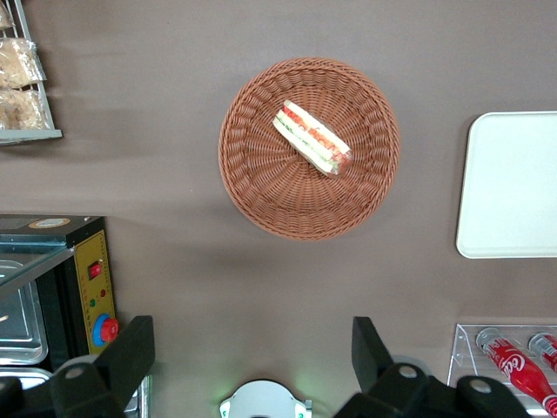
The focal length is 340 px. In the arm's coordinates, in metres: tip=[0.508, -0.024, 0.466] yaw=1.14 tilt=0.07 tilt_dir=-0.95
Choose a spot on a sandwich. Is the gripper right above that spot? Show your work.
Sandwich: pixel (312, 138)
Going straight down, the gripper lands at: (281, 185)
Error right in the image ≈ 0.048 m
Error up in the image ≈ 0.083 m
Image right, in the arm's axes = (cos(yaw), sin(yaw)) = (cos(1.14), sin(1.14)) = (0.418, 0.909)
Image up, in the arm's axes = (-sin(yaw), cos(yaw)) = (-0.909, 0.418)
Move = error right × image right + error up × image up = 0.048 × (0.418, 0.909) + 0.083 × (-0.909, 0.418) = (-0.055, 0.078) m
Target = tip + move = (0.508, -0.024) + (-0.055, 0.078) = (0.453, 0.054) m
Length of the move = √((-0.055)² + 0.078²) = 0.095 m
Lined up (within 0.02 m)? 0.095 ≥ 0.02, so no
